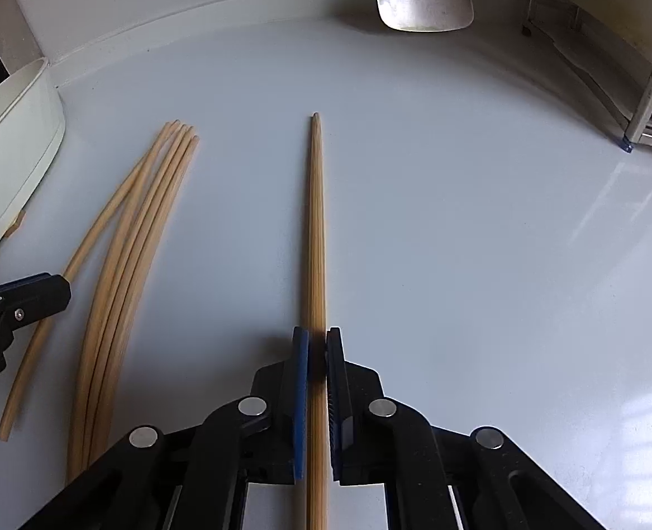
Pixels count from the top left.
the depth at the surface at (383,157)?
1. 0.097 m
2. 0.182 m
2
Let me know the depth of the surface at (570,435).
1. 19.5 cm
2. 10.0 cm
2
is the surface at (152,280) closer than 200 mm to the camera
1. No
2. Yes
2
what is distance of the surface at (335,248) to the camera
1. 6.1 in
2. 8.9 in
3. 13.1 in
1
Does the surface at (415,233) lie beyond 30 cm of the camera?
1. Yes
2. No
2
